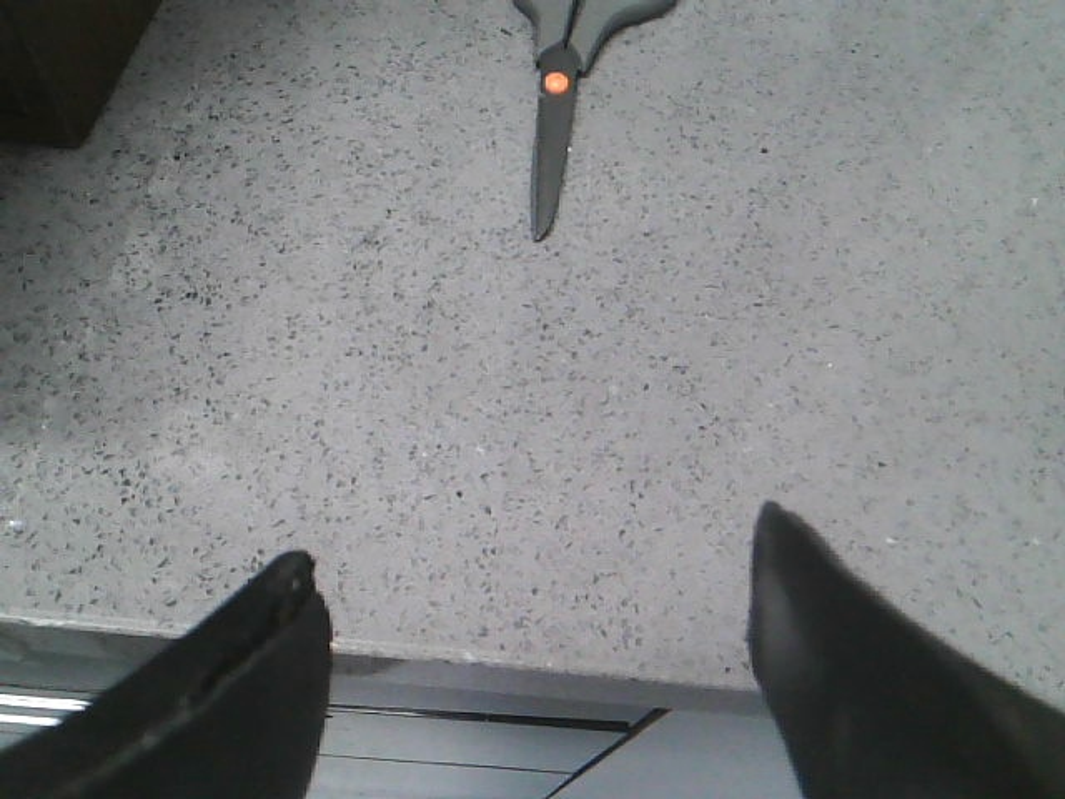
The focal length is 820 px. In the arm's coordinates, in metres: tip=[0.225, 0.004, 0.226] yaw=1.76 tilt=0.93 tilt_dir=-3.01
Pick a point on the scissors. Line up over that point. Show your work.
Scissors: at (574, 29)
Where the gripper would land: (516, 747)
Error right in the picture ≈ 0.025 m
Error up in the picture ≈ 0.289 m
Picture right, in the arm's axes = (cos(yaw), sin(yaw)) = (cos(1.76), sin(1.76)) = (-0.188, 0.982)
Picture up, in the arm's axes = (-sin(yaw), cos(yaw)) = (-0.982, -0.188)
Move = error right × picture right + error up × picture up = 0.025 × (-0.188, 0.982) + 0.289 × (-0.982, -0.188) = (-0.288, -0.030) m
Goal = tip + move = (0.225, 0.004) + (-0.288, -0.030) = (-0.063, -0.026) m
Distance to move = √((-0.288)² + (-0.030)²) = 0.290 m
Already lined up (within 0.02 m)? 0.290 ≥ 0.02, so no
